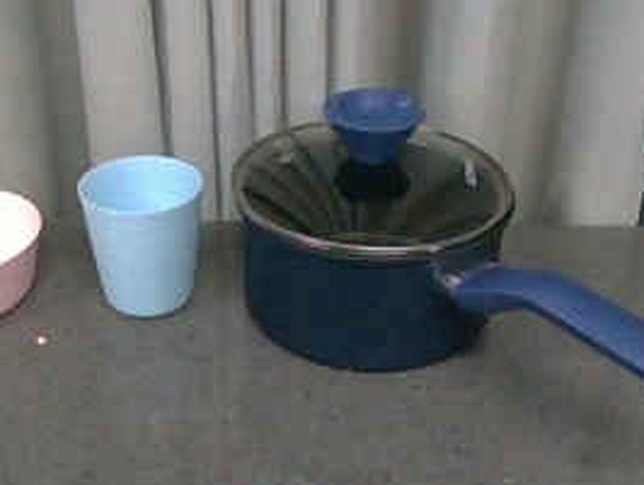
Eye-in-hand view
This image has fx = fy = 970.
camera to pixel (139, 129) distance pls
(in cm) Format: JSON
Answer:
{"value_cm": 68.8}
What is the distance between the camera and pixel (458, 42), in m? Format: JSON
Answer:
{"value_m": 0.682}
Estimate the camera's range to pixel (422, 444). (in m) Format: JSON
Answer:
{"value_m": 0.523}
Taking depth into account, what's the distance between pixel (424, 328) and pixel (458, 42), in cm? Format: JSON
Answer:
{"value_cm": 22.8}
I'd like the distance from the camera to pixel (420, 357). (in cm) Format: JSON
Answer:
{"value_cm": 57.5}
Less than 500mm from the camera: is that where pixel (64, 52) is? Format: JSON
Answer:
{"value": false}
